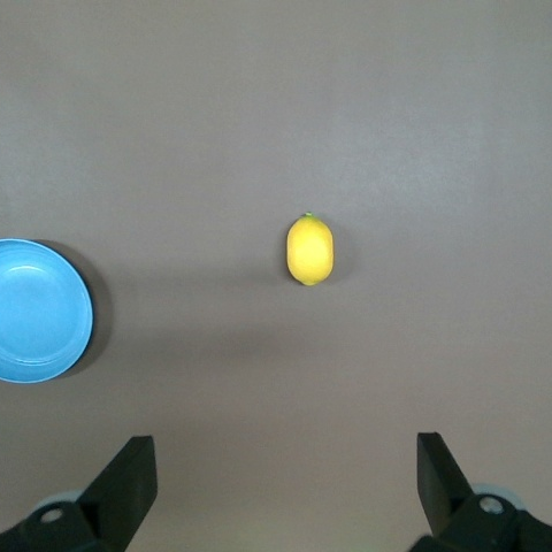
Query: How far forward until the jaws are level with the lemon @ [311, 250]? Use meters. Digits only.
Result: 0.393
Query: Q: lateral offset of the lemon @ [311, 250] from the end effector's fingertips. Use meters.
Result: 0.008 to the right
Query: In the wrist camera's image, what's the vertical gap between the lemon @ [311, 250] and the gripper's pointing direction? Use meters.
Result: 0.049 up
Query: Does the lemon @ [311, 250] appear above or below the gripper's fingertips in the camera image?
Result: above
